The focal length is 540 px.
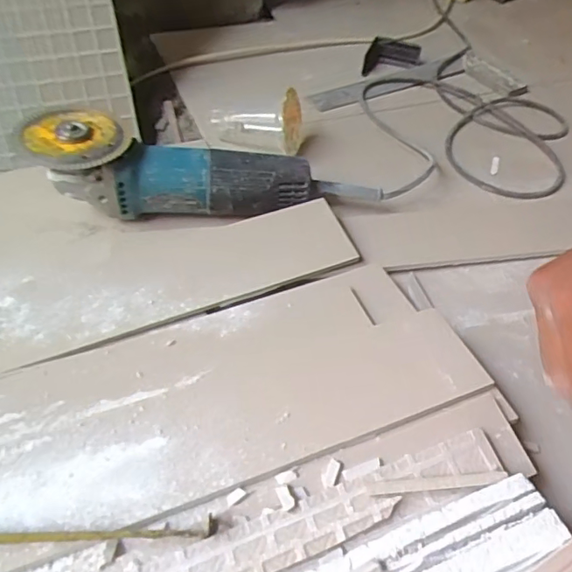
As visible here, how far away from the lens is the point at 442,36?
865 millimetres

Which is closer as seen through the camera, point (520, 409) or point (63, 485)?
point (63, 485)

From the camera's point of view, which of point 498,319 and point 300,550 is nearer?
point 300,550

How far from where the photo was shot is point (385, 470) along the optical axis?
331 millimetres

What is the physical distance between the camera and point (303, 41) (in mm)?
799

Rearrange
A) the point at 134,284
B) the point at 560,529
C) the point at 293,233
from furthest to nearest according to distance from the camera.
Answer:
the point at 293,233 > the point at 134,284 > the point at 560,529

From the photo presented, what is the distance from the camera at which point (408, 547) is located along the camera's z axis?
282 mm

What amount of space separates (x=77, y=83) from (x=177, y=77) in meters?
0.165

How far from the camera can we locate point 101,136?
48.5 cm

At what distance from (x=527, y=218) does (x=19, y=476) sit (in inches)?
20.75

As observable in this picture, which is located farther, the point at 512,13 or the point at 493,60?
the point at 512,13

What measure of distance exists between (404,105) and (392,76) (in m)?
0.064

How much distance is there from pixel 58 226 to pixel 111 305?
140 mm

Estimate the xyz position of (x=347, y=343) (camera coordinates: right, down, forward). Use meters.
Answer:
(0.047, 0.043, 0.406)

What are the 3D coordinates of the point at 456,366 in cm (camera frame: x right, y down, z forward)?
(12.6, 6.0, 39.5)

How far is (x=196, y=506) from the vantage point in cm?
32.1

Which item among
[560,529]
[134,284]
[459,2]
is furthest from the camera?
[459,2]

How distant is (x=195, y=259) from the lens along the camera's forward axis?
46.6 cm

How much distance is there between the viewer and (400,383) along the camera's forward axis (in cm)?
38.3

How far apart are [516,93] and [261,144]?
38.0 centimetres

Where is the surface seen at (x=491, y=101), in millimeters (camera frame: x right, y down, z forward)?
(278, -250, 723)

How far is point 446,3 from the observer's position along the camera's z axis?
37.31 inches

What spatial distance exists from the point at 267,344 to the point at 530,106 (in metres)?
0.556
